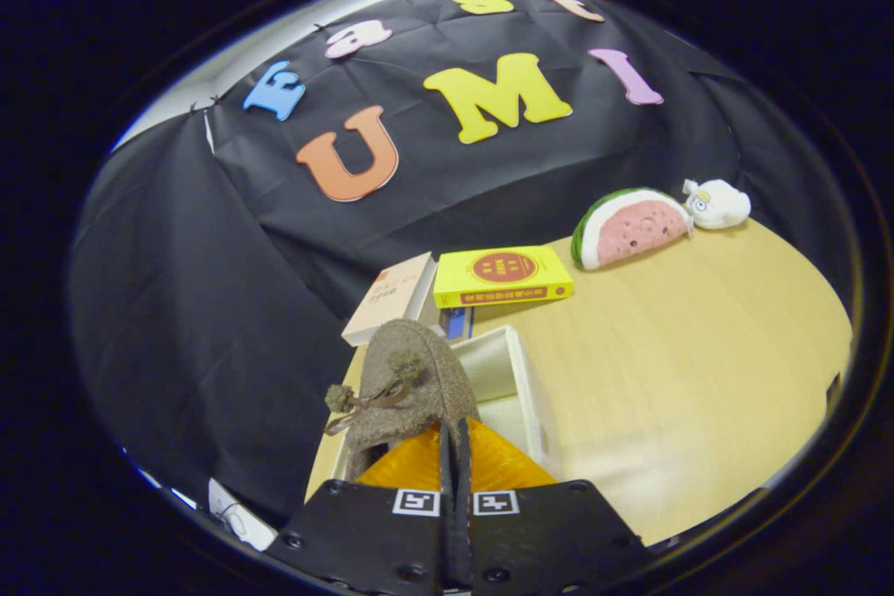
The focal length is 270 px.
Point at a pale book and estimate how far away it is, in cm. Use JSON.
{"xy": [390, 298], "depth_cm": 58.6}
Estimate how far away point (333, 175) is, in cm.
68.1
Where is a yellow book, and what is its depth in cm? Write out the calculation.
Pixel: (502, 276)
Endpoints: (436, 281), (566, 270)
Size in pixels = sqrt((566 - 436)^2 + (281 - 270)^2) = 130 px
Actual size ≈ 26.3 cm
Depth = focal length * actual size / size in pixels = 270 * 26.3 / 130 = 54.6 cm
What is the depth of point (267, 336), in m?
0.697
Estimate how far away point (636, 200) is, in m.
0.433
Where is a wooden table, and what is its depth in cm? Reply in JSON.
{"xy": [674, 372], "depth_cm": 26.6}
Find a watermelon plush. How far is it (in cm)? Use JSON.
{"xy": [632, 228], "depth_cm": 44.7}
